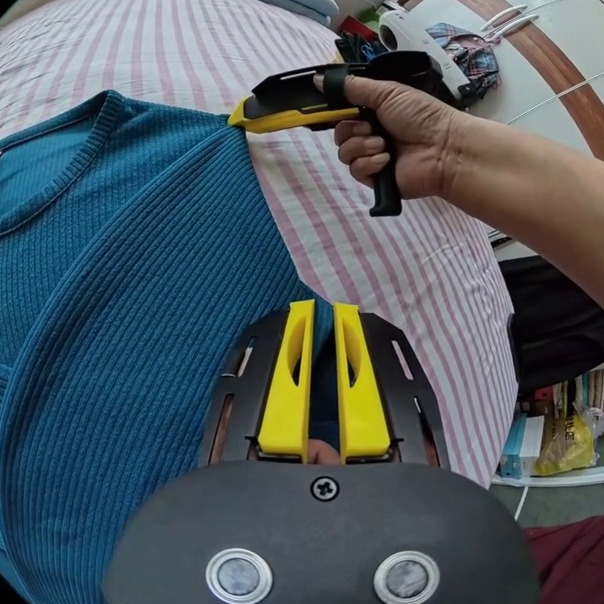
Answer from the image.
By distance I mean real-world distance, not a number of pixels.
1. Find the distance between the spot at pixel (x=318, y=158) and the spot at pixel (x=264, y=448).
Roughly 0.334 meters.
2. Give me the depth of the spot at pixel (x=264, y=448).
Roughly 0.062 meters.
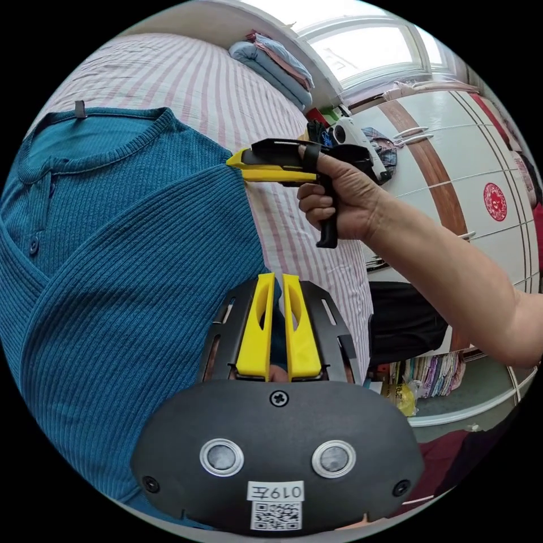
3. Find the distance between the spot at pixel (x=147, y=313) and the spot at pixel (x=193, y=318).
Roughly 0.046 meters.
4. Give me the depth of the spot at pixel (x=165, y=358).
Roughly 0.113 meters.
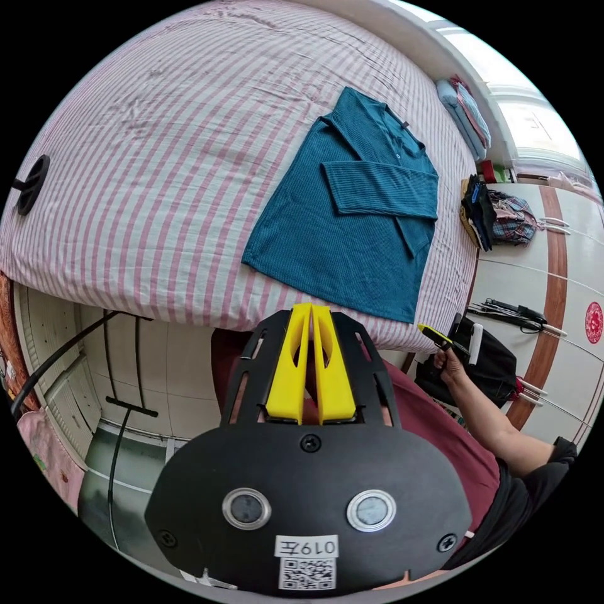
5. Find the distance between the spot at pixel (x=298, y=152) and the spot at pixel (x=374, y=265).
Roughly 0.356 meters.
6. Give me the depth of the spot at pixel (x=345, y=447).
Roughly 0.045 meters.
